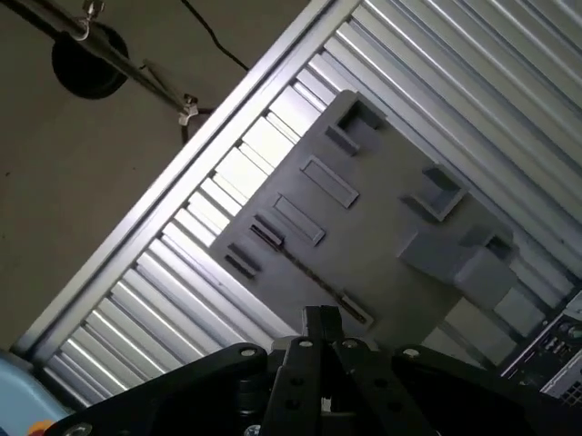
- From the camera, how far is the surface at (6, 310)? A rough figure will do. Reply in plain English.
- The camera is 1171 mm from the surface at (6, 310).
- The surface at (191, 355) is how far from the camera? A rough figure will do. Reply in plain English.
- That's 357 mm.
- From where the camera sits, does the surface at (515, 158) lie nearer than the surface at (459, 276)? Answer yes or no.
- no
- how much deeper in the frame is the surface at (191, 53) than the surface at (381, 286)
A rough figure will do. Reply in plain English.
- Around 764 mm deeper.
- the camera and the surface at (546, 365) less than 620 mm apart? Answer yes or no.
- yes
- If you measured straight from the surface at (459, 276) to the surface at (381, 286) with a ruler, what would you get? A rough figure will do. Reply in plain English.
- Around 140 mm, point to point.
